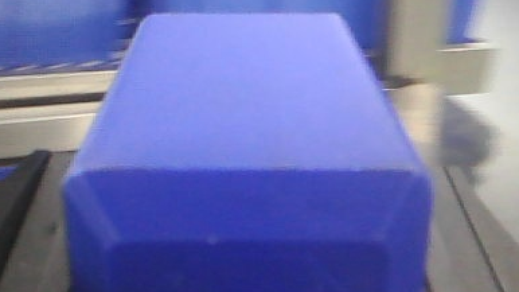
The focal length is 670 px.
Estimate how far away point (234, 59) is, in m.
0.113
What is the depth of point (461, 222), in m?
0.097
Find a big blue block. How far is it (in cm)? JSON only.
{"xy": [249, 171], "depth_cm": 7.8}
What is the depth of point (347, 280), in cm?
7.7
